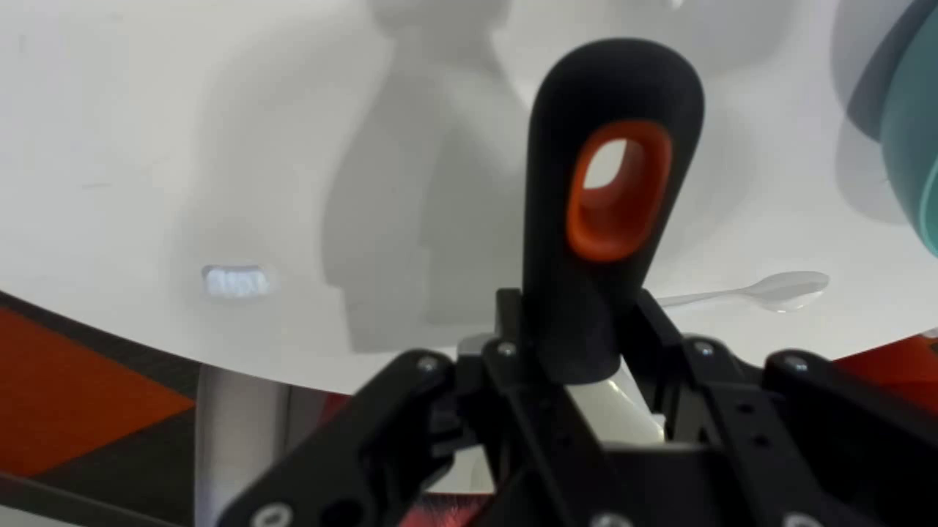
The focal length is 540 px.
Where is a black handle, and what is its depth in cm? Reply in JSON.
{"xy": [620, 92], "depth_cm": 9.9}
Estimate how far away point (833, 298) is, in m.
0.380
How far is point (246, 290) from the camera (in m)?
0.306
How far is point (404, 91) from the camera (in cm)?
22.7
